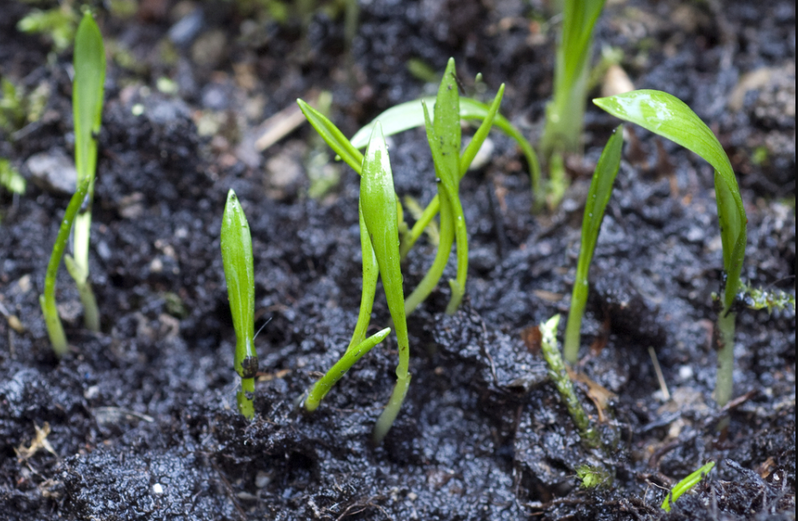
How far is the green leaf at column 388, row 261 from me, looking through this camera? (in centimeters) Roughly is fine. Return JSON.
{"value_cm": 11}

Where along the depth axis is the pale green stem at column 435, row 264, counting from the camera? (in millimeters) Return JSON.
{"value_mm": 127}

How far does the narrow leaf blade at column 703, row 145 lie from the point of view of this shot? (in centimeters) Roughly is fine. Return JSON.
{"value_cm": 11}

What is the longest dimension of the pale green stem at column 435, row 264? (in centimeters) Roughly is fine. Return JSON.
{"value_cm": 2}

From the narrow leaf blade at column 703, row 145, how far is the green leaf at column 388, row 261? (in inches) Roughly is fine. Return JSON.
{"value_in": 2}

